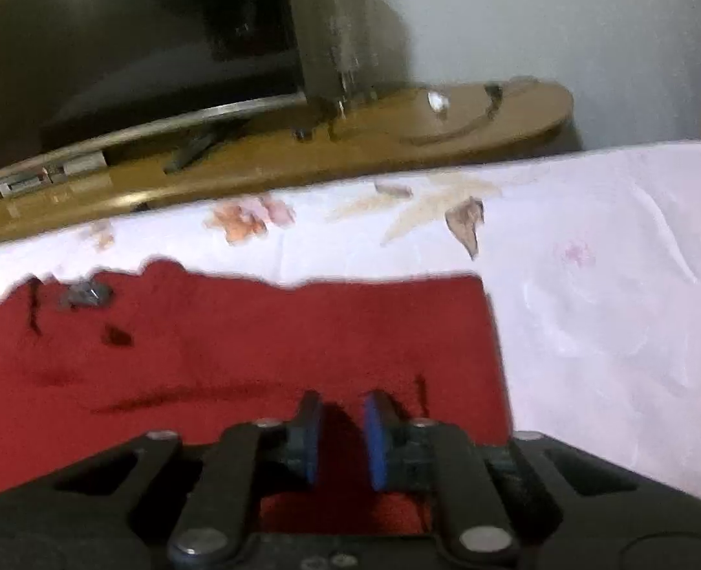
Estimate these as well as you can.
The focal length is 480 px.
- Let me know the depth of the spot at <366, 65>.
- 83.1 cm, roughly.
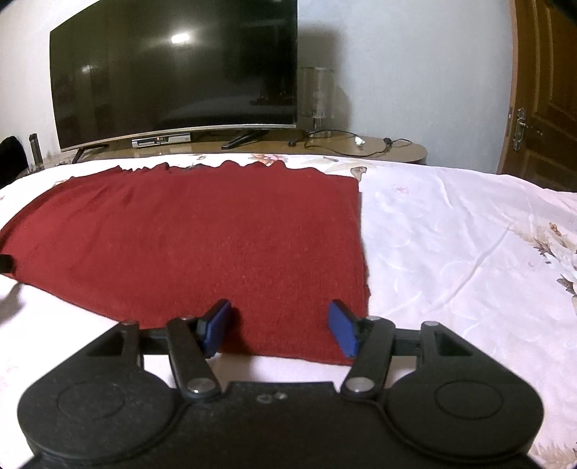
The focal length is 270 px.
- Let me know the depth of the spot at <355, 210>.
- 23.4 cm, roughly.
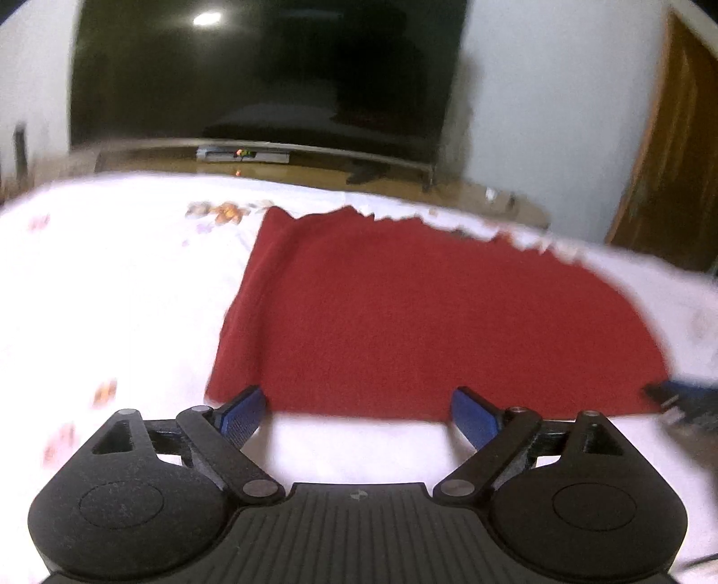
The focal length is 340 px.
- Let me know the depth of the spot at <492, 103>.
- 93.6 cm, roughly.
